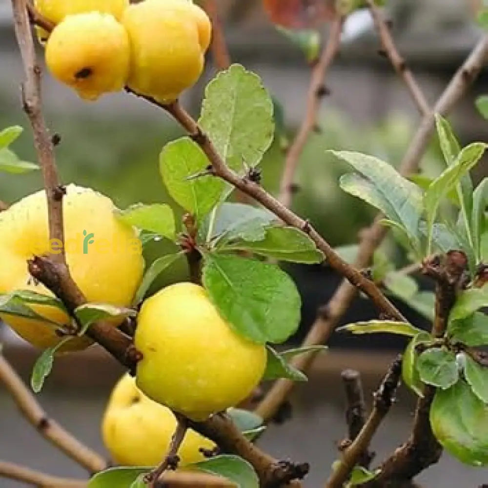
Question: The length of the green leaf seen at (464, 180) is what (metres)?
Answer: About 0.043 meters

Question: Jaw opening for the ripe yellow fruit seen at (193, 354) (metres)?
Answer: About 0.043 meters

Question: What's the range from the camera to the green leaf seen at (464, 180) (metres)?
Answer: About 0.532 meters

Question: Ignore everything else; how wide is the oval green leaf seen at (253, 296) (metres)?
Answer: About 0.024 meters

